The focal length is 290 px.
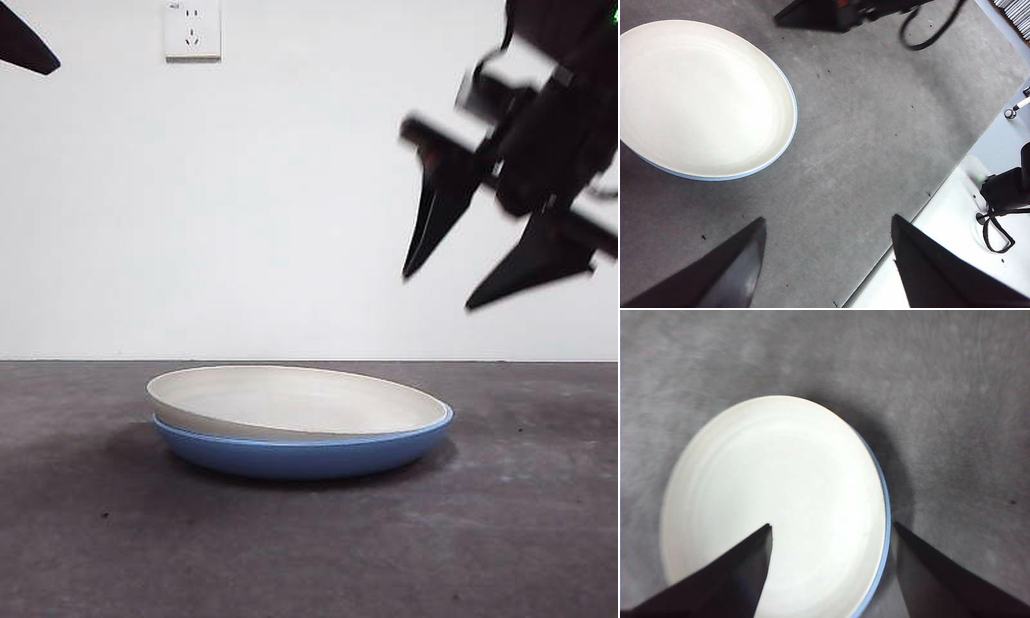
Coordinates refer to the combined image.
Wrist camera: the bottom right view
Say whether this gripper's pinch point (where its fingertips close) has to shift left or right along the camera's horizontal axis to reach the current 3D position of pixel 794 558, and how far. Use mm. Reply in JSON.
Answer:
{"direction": "left", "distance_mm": 29}

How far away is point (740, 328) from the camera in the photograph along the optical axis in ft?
1.134

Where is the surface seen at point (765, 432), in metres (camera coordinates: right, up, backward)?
(-0.061, 0.029, -0.273)

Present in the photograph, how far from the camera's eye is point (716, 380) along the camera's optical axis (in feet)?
1.122

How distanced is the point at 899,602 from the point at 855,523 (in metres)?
0.062

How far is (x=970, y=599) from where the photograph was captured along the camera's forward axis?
0.228ft

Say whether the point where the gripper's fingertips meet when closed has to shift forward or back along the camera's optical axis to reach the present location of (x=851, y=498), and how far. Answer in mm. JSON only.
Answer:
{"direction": "forward", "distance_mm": 102}

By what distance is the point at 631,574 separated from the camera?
1.058 ft

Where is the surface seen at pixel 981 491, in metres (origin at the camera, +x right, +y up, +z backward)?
(0.103, -0.020, -0.198)

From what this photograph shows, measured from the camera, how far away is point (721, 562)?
0.292 feet

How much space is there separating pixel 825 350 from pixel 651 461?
9.83 inches

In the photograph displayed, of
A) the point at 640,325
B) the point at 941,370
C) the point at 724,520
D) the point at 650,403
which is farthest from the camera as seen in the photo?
the point at 640,325

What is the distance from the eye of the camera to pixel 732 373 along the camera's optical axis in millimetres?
333

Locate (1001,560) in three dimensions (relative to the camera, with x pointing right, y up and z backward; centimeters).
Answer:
(10.9, -6.1, -18.4)

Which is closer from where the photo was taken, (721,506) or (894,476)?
(894,476)

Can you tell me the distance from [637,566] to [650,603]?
1.037 feet

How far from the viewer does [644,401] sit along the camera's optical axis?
39.3cm

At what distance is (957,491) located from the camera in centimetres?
20.4

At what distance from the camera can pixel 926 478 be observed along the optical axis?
8.47 inches

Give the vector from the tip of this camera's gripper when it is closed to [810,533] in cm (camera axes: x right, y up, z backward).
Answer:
(-1.7, -2.8, -11.2)

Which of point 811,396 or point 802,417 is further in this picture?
point 811,396

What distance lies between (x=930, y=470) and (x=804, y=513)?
10.7cm

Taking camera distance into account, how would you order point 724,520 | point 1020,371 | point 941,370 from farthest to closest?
point 724,520 > point 941,370 > point 1020,371

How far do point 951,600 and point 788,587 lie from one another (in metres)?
0.184

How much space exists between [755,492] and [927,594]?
0.210 metres

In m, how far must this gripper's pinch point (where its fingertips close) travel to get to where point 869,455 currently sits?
0.093
